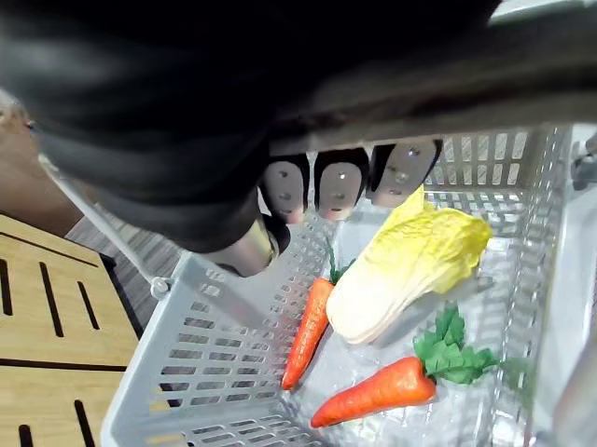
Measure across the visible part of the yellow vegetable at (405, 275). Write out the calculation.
Real size ≈ 15.8 cm
Edges: (353, 343), (456, 210)
Size in pixels = √((456 − 353)² + (343 − 210)²) = 168 px
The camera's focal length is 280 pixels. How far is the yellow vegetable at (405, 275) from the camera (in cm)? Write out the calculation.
Distance = focal length × real size / size in pixels = 280 × 15.8 / 168 = 26.3 cm
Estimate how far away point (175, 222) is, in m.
0.069
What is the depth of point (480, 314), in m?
0.264
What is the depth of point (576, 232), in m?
0.120
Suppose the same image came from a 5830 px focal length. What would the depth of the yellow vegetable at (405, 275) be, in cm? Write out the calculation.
Distance = focal length × real size / size in pixels = 5830 × 15.8 / 168 = 548.3 cm
